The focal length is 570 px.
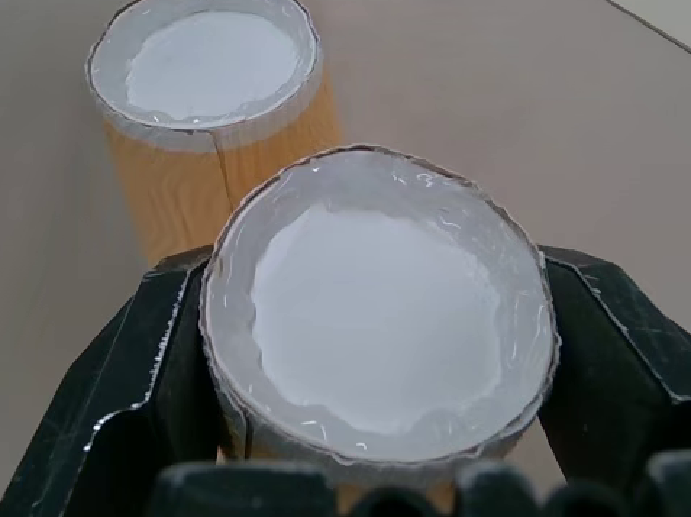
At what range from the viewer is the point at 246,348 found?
0.235ft

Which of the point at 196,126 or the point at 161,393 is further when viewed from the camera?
the point at 196,126

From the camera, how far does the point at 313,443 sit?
65 millimetres

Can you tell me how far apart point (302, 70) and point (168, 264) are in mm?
57

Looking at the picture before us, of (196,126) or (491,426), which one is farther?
(196,126)

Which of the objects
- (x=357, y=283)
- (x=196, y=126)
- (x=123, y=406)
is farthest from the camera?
(x=196, y=126)

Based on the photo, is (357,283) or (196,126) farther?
(196,126)

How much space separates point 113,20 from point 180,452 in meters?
0.105

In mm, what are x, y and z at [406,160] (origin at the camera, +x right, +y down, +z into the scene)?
(9, -15, 85)

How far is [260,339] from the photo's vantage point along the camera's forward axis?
73mm

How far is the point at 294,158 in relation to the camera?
0.409 ft

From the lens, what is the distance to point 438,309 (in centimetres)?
7.8

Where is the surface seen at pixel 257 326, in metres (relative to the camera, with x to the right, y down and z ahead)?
(-0.011, 0.009, 0.074)

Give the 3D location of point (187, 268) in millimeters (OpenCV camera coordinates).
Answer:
(-23, 1, 84)

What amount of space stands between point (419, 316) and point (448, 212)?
17 mm

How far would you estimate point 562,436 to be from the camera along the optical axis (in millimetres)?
81

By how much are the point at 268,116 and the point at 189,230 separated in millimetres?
35

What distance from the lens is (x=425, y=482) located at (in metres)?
0.064

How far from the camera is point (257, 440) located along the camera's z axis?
69mm

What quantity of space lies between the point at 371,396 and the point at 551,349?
0.076 ft

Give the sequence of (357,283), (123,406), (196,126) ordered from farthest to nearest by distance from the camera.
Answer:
(196,126), (357,283), (123,406)

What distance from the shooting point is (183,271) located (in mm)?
83

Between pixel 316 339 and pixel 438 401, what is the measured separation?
0.017m
